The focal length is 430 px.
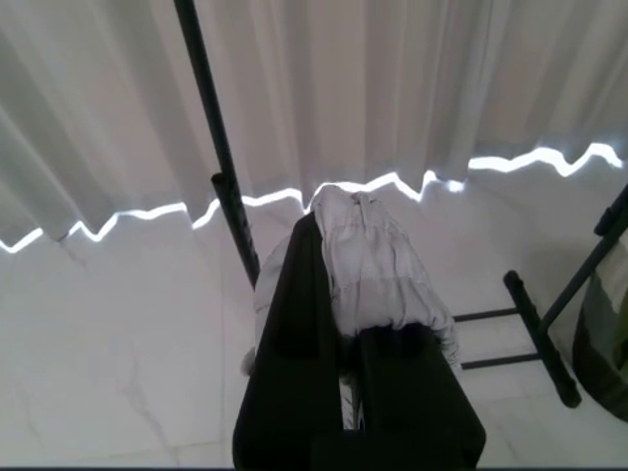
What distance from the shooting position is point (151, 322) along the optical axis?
4.406ft

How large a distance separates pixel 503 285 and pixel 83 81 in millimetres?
1400

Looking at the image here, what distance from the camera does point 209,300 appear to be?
1381 millimetres

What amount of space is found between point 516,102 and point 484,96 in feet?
0.64

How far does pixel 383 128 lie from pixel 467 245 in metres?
0.48

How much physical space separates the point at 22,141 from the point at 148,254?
1.735 ft

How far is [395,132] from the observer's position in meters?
1.49

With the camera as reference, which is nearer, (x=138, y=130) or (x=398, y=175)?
(x=138, y=130)

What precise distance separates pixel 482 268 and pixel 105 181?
133.8 cm

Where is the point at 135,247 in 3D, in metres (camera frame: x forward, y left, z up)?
(1.533, 0.657, -0.047)

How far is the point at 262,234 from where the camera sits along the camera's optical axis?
1522 mm

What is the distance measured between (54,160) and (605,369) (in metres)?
1.67

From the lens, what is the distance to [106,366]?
126.2 centimetres

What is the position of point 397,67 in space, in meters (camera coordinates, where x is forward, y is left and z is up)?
(1.302, -0.252, 0.510)

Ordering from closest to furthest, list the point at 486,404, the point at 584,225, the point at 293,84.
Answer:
the point at 486,404
the point at 293,84
the point at 584,225

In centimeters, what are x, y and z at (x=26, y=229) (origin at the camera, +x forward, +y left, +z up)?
(154.9, 108.6, 2.2)

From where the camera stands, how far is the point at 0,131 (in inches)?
49.42

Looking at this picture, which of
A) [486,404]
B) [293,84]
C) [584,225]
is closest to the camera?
[486,404]

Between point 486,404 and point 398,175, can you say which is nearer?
point 486,404

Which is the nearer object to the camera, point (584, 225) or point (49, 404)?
point (49, 404)

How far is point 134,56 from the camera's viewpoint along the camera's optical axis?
1.14m

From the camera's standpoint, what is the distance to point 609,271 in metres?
0.91

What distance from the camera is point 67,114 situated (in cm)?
129.0
